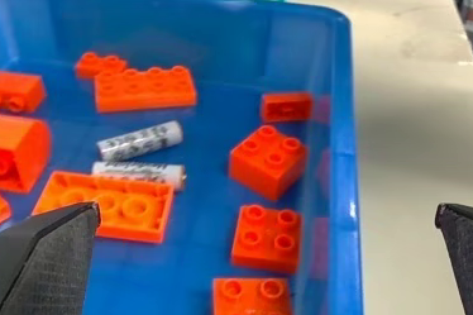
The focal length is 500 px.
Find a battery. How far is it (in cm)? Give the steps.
Position in the image: (127, 146)
Edge pixels: (100, 153), (181, 131)
Apparent size = sqrt((181 - 100)^2 + (153 - 131)^2) = 84 px
Physical size: about 4.5 cm
Distance = focal length * physical size / apparent size = 500 * 4.5 / 84 = 26.8 cm
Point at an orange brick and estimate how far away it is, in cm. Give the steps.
Position in the image: (135, 208)
Edge pixels: (40, 198), (169, 215)
Apparent size = sqrt((169 - 40)^2 + (215 - 198)^2) = 130 px
Physical size: about 6.2 cm
Distance = focal length * physical size / apparent size = 500 * 6.2 / 130 = 23.8 cm
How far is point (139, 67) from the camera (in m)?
0.327
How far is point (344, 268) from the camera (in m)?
0.157
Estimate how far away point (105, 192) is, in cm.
23.7
